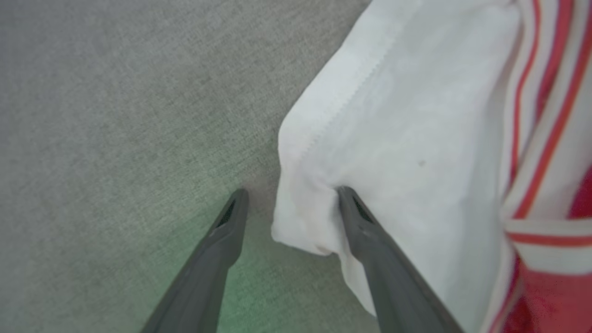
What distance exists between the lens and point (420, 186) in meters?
0.093

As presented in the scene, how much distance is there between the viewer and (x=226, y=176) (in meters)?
0.102

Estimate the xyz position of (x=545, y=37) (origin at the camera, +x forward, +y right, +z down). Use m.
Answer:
(0.085, 0.101, -0.049)

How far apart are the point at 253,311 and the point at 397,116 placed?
10.2 cm

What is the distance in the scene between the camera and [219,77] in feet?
0.348

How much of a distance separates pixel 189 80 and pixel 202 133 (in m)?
0.027

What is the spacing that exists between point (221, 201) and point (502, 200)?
11.7 cm

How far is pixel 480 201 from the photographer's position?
0.091m

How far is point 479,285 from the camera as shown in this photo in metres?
0.089

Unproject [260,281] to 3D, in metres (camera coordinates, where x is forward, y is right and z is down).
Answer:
(0.095, -0.015, 0.052)

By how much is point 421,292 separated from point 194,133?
104 mm

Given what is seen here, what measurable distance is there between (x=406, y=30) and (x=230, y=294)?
13.6 cm

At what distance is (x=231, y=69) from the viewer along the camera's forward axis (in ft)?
0.348

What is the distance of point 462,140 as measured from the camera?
0.302 ft

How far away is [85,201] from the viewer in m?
0.108

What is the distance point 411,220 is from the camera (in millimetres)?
92

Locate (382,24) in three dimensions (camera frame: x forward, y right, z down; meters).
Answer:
(0.096, 0.037, -0.058)

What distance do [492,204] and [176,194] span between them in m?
0.136
